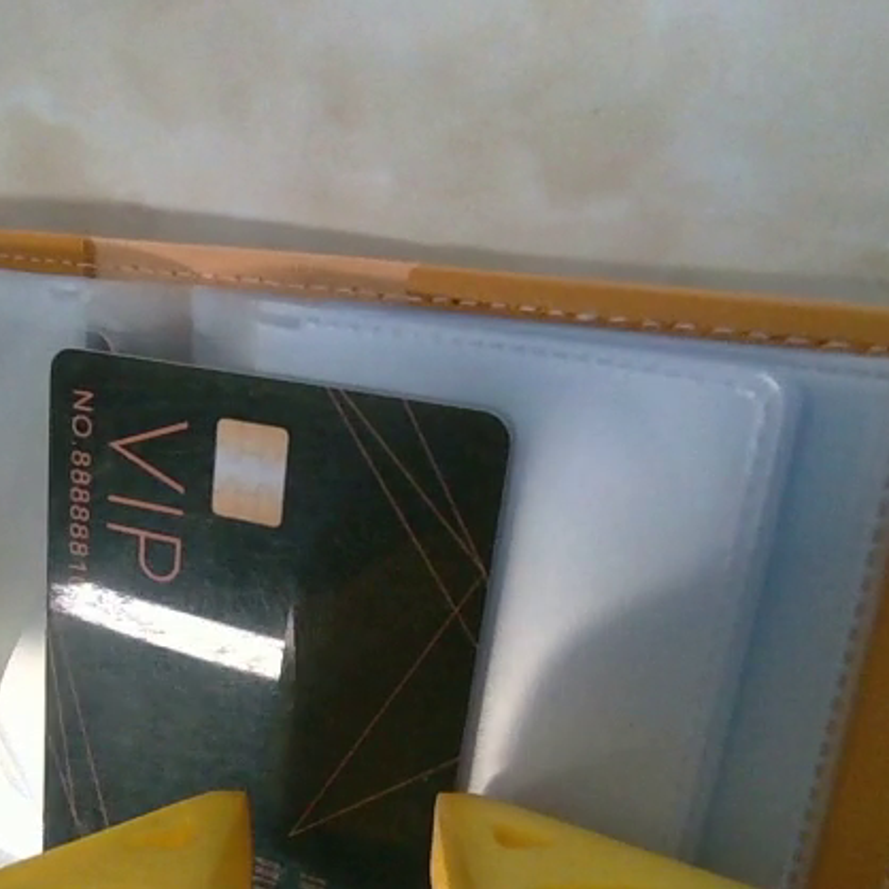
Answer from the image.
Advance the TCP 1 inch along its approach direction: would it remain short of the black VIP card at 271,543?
no
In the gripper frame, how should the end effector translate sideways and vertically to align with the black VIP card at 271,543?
left by 0.008 m / up by 0.030 m
